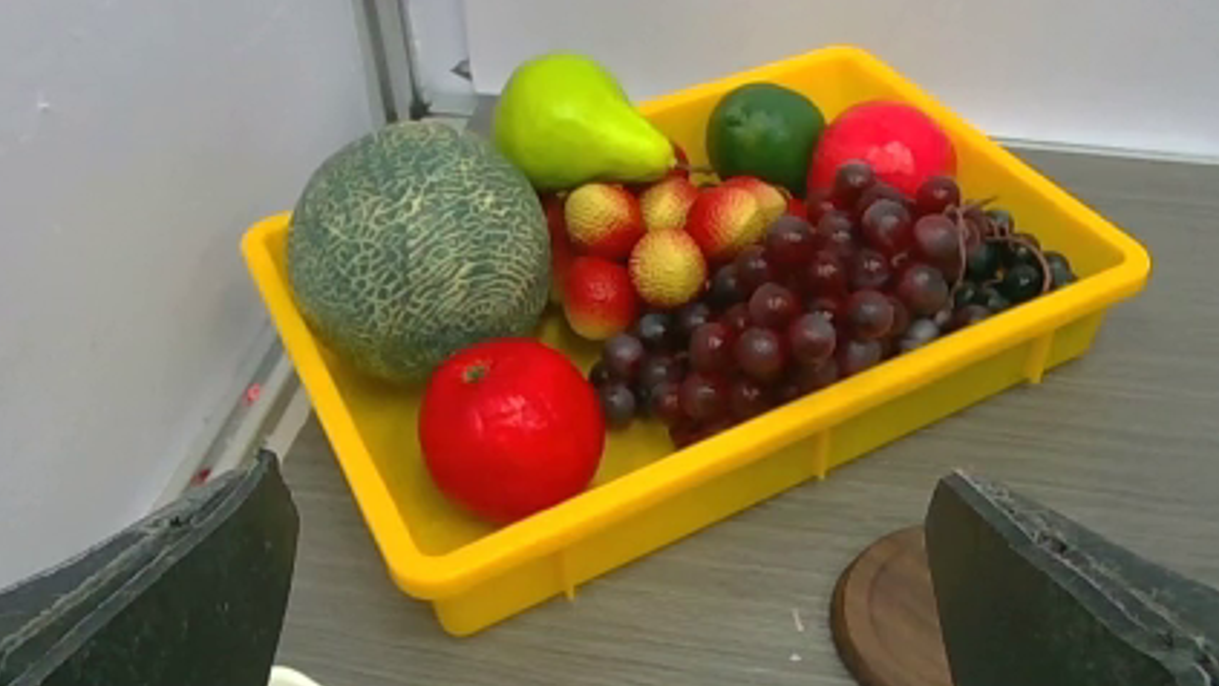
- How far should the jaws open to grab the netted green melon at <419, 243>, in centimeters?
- 11.1 cm
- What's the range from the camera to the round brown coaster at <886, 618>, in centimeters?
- 44.0 cm
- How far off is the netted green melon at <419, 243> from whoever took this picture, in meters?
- 0.471 m
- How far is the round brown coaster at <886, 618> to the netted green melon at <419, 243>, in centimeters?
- 24.1 cm
